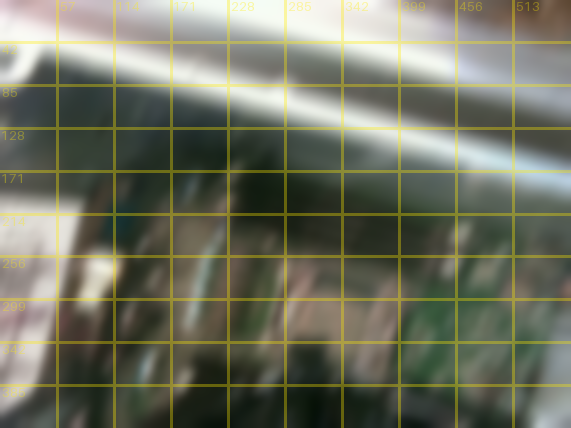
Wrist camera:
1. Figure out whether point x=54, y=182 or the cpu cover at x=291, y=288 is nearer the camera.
Point x=54, y=182
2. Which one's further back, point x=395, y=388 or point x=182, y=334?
Point x=182, y=334
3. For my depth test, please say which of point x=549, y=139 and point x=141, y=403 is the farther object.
Point x=141, y=403
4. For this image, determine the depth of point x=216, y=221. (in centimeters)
23cm
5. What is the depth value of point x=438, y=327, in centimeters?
24cm
